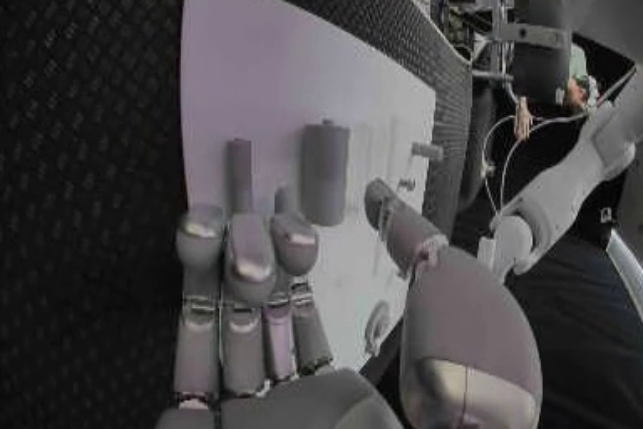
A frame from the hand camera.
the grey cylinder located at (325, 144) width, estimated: 3 cm
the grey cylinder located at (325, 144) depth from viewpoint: 15 cm
